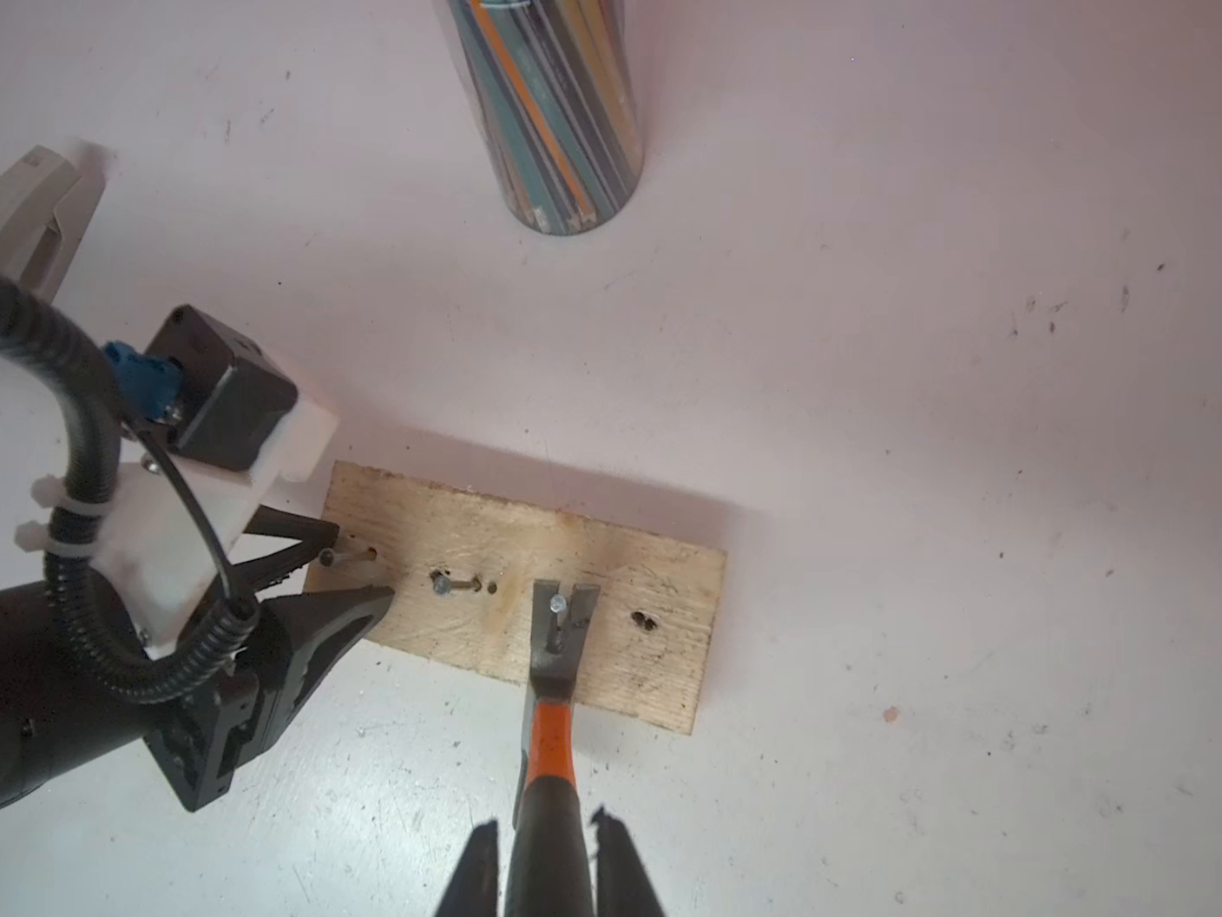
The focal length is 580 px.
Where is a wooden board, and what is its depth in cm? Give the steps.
Location: (651, 650)
Opposite edges: (332, 551), (710, 644)
Span in the image = √((710 − 332)² + (644 − 551)²) = 389 px
Real span ≈ 18.9 cm
Depth = focal length × real span / span in the image = 580 × 18.9 / 389 = 28.2 cm
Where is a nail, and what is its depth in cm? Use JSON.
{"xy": [446, 585], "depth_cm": 28.3}
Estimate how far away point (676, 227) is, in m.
0.329
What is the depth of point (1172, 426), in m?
0.276
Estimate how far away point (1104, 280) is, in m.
0.289
